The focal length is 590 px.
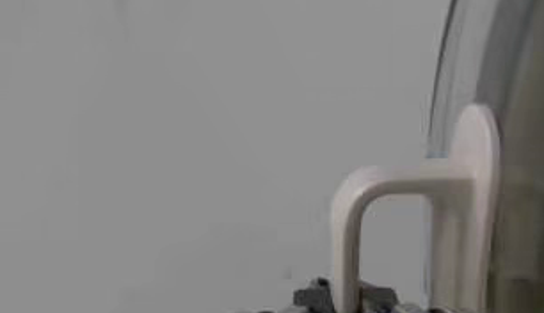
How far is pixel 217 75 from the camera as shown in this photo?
480 millimetres

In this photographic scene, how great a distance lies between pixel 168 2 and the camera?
0.476m

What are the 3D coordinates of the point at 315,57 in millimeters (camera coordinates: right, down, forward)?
(36, -80, 475)

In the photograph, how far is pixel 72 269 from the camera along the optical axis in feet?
1.636

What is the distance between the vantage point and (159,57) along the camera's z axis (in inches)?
18.92

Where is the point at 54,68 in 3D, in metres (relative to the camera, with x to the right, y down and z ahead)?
(-0.176, -0.071, 0.485)

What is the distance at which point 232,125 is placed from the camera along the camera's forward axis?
0.483m

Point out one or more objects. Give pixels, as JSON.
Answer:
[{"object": "glass lid", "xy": [520, 38]}]

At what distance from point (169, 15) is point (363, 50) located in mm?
159

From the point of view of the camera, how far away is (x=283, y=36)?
1.557 ft

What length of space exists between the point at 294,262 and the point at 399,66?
0.184 m

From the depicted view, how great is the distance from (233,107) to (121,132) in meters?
0.094

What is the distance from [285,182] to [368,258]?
0.315 feet

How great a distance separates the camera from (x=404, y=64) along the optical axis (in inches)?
18.59

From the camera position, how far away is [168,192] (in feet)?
1.606
